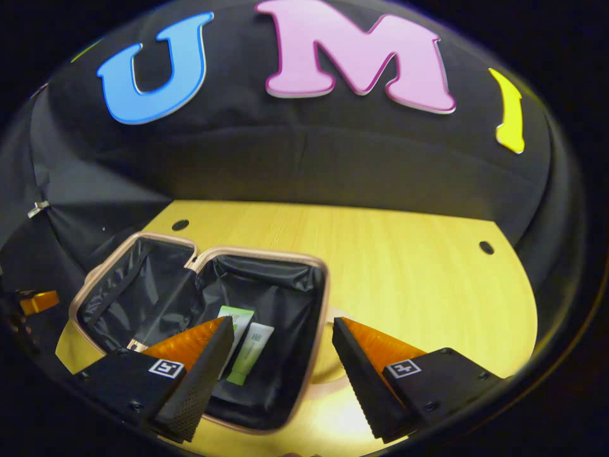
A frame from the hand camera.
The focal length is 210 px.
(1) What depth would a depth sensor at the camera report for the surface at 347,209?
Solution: 545 millimeters
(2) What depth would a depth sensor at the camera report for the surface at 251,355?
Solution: 230 millimeters
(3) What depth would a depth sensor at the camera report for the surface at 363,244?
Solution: 437 millimeters
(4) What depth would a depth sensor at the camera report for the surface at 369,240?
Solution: 446 millimeters
